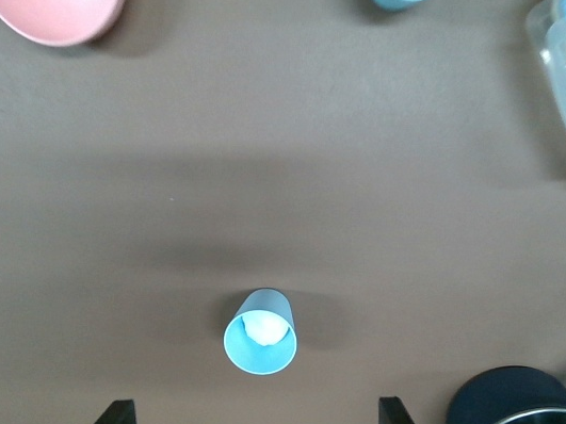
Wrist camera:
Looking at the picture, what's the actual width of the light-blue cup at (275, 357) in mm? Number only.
81
